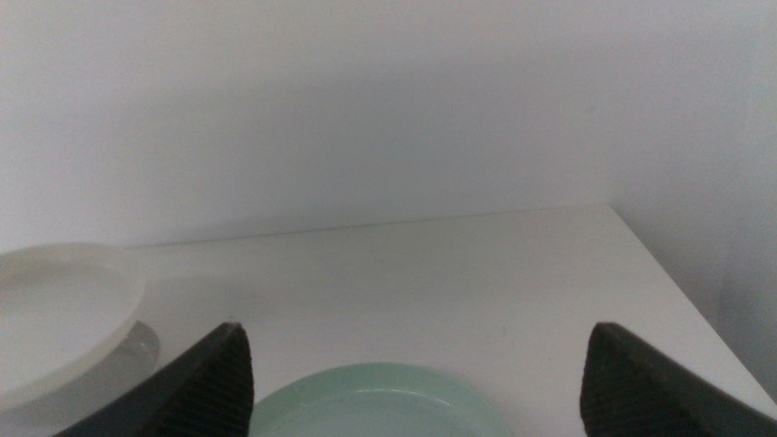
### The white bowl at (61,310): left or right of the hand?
Hmm, left.

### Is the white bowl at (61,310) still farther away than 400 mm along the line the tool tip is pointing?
no

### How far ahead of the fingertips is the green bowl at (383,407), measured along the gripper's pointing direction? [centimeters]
Around 20.8 cm to go.

